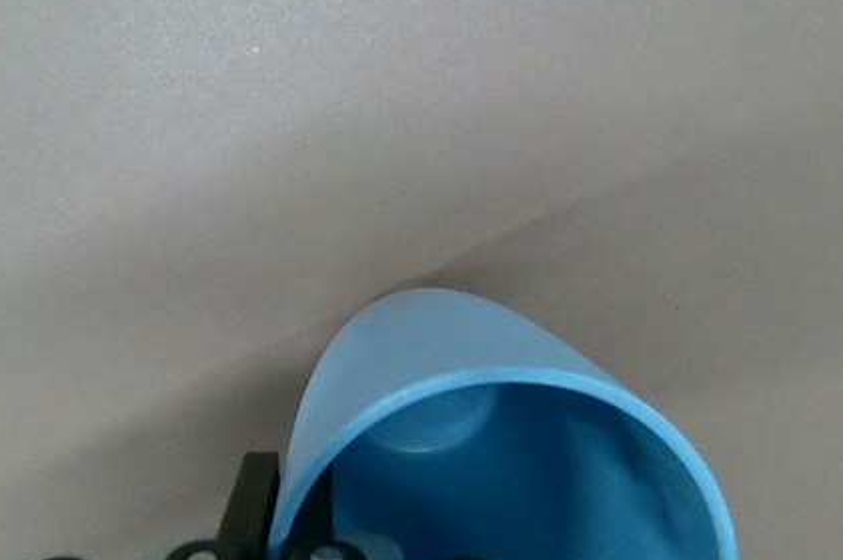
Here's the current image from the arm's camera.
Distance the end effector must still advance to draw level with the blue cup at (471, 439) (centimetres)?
5.9 centimetres
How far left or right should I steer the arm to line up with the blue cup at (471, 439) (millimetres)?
right 50 millimetres
